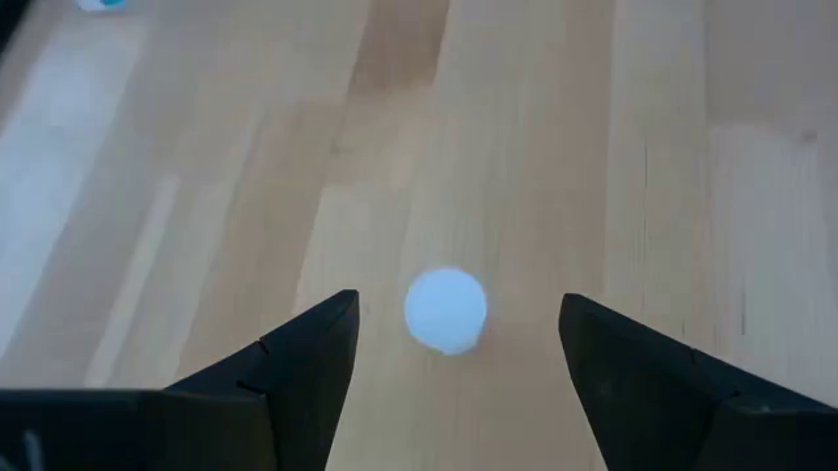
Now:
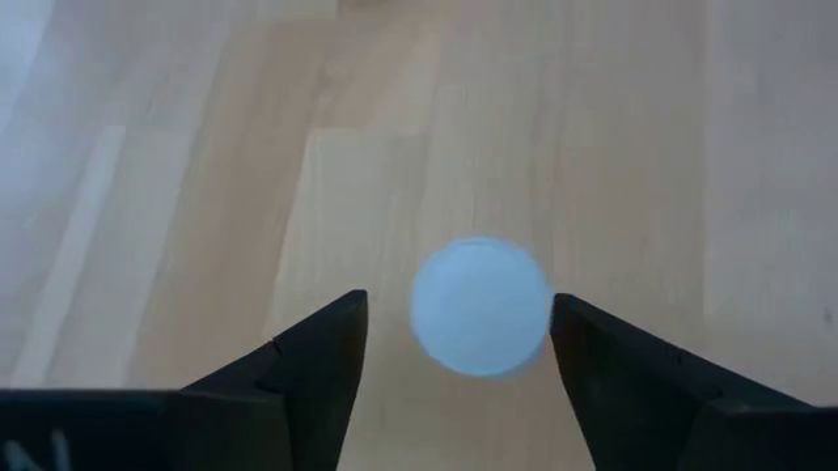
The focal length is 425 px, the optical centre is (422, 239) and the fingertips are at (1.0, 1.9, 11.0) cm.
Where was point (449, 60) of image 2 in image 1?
[430, 135]
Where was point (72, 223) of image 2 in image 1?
[138, 248]
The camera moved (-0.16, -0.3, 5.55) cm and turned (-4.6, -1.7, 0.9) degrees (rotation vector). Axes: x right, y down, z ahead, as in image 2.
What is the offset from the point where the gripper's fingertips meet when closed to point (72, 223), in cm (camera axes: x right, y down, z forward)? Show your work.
Same point in image 1: (138, 248)
Lens distortion: small
Corrected for the turn = (138, 248) rotated by (4.6, 1.7, -0.9) degrees = (156, 218)
Parallax in x = 156 - 72 = 84 px
Pixels from centre = 156 - 422 = -266 px
Depth = (focal length * move right - pixels from centre * move ahead) / parallax = (425 * (-0.16) - (-266) * 5.55) / 84 = (-68 - (-1476.3)) / 84 = 1408.3 / 84 = 16.8 cm
Right of the camera ~ -14.0 cm
Down from the camera ~ -0.7 cm
Offset = (right, down, depth) - fingertips = (-14.0, -0.7, 16.8) - (1.0, 1.9, 11.0) = (-15.0, -2.6, 5.8) cm
If I closed now, would that point be between the fingertips? no
